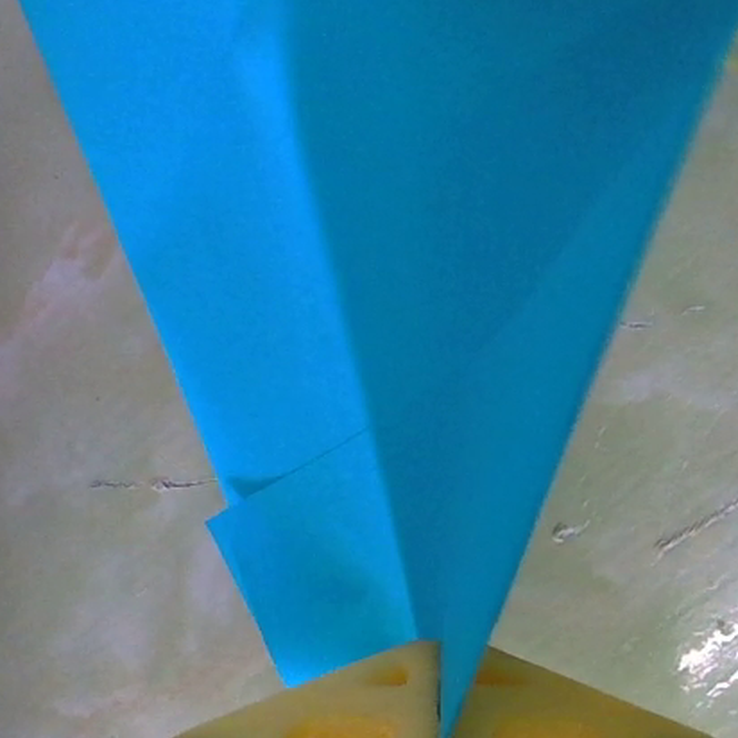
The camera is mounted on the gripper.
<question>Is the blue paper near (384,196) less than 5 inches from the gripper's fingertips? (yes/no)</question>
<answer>Yes</answer>
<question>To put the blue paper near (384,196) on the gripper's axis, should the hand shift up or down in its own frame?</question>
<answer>Up</answer>
